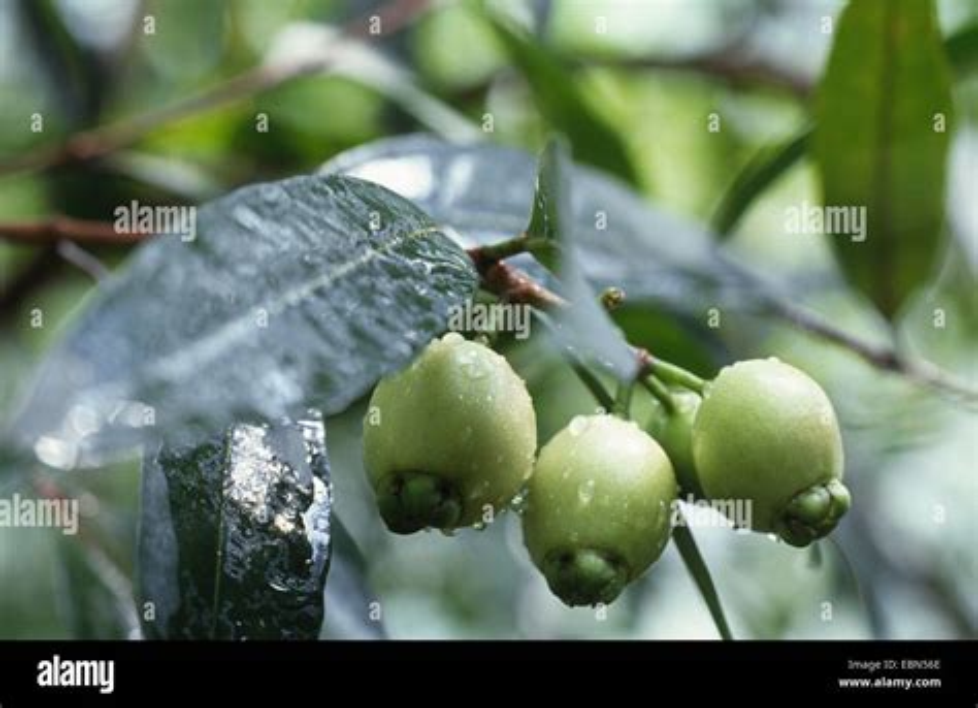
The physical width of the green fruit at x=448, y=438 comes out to 0.036 meters.
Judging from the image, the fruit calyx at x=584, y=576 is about 0.018 meters long.
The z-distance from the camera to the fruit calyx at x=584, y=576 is 0.475 meters.
